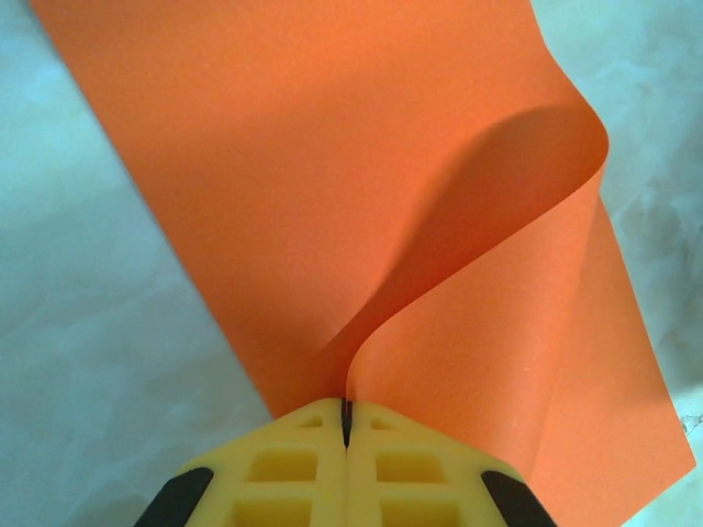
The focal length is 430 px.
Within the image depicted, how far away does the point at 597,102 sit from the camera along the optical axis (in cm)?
11.0

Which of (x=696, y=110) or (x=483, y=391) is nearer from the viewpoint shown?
(x=483, y=391)

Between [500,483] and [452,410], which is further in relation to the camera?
[452,410]

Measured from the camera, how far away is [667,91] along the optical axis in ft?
0.383

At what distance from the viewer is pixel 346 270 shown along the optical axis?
3.66 inches

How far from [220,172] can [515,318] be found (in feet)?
0.237

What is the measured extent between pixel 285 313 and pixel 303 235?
1.7cm

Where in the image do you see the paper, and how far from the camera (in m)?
(331, 166), 0.091 m

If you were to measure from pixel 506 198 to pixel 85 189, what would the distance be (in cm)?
9.0

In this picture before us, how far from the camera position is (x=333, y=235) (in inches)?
3.61

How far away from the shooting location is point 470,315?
3.87 inches

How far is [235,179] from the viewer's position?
0.281 feet

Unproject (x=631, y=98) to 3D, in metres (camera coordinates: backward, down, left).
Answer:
(-0.113, -0.045, -0.076)

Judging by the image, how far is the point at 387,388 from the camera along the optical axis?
0.095m

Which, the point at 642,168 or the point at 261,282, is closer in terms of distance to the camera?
the point at 261,282

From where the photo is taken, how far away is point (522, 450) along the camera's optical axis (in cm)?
10.3

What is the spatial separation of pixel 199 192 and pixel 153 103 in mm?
18

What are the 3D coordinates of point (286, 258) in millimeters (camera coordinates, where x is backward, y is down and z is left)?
(-89, -2, 12)
